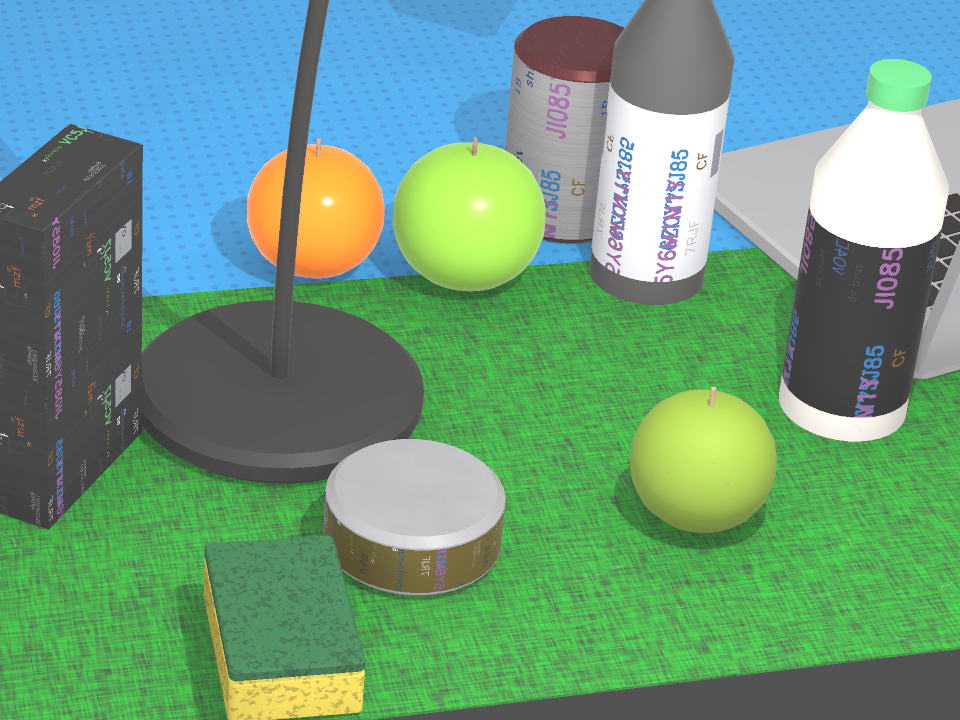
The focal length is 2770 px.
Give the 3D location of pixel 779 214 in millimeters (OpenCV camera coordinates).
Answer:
(171, -83, 1588)

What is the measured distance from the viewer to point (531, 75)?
1.520m

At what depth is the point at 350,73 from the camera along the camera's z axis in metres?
1.720

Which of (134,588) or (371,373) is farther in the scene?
(371,373)

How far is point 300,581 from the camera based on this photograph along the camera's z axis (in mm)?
1249

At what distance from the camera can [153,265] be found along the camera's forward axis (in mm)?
1520

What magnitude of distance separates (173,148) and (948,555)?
1.769ft

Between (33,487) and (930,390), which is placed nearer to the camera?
(33,487)

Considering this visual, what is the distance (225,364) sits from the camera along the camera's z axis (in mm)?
1411

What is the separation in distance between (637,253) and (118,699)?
1.403ft

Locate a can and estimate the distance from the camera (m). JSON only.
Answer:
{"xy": [414, 516], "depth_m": 1.288}

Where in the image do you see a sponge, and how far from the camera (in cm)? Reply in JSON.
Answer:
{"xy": [283, 629], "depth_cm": 122.0}

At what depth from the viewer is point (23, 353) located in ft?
4.150

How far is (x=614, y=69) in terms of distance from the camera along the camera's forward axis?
1.467m

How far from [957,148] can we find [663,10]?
303 mm

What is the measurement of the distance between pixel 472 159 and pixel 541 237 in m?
0.058

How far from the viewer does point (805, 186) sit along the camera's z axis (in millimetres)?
1617

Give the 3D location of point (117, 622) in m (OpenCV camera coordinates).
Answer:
(-0.165, 0.120, 1.263)

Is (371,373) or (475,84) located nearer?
(371,373)
